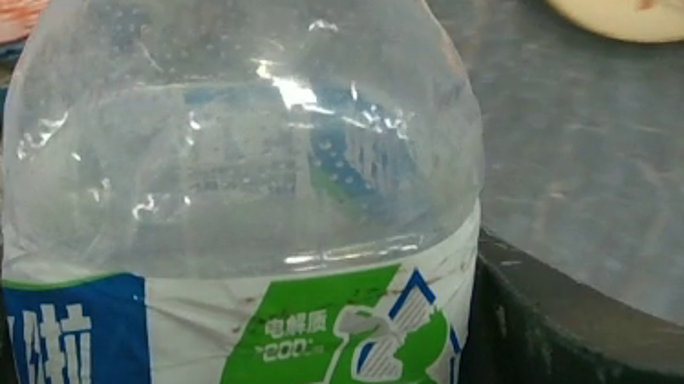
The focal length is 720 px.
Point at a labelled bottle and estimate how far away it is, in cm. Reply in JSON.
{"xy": [244, 128], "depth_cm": 7.6}
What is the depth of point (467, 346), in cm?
10.5
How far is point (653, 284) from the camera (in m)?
0.469
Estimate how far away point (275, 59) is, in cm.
8.0
